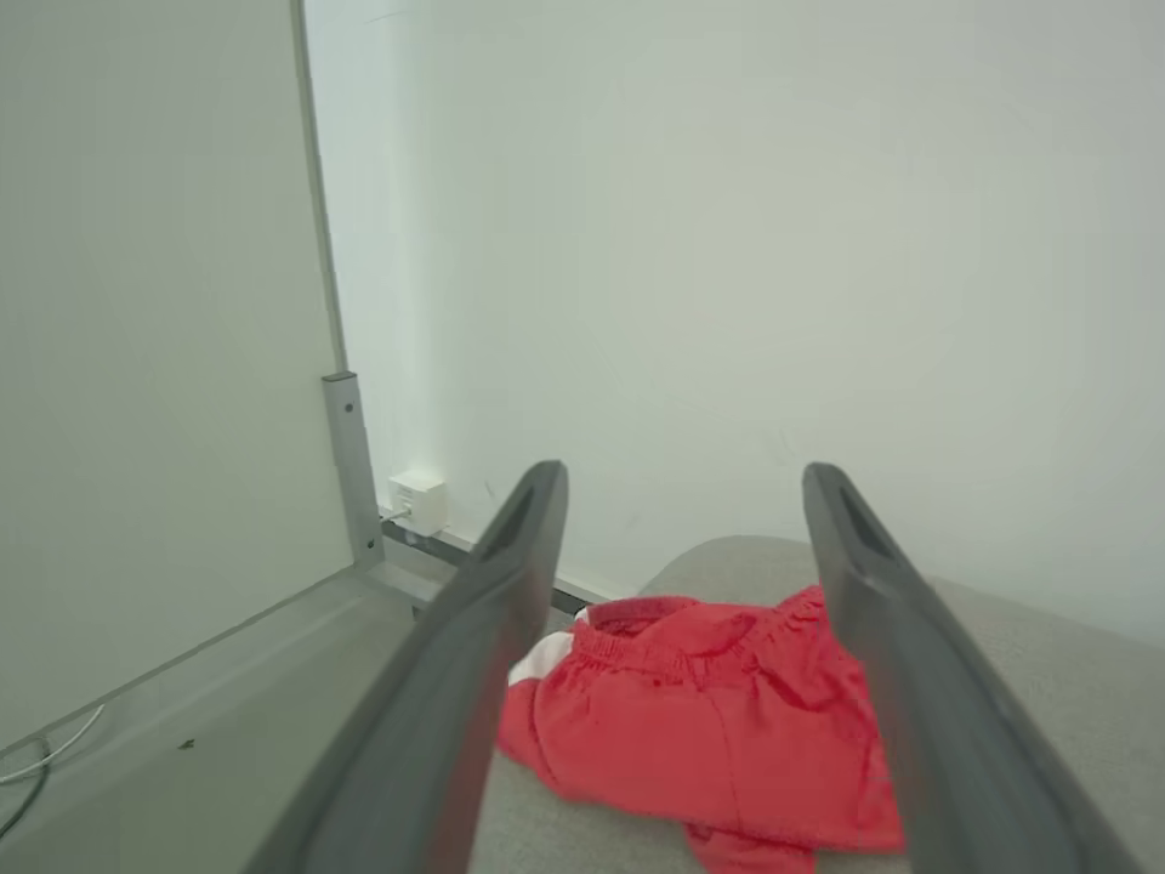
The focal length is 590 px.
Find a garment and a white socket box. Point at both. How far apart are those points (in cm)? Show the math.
Garment: at (700, 728), depth ~ 27.5 cm
White socket box: at (418, 501), depth ~ 93.7 cm
Gap in the image plane ~ 41.6 cm
Depth gap = 93.7 - 27.5 = 66.2 cm
Straight-line distance = sqrt(gap in the image plane**2 + depth gap**2) = sqrt(41.6**2 + 66.2**2) = 78.2 cm
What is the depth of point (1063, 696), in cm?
33.7
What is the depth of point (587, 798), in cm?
26.5
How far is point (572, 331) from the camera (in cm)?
76.5
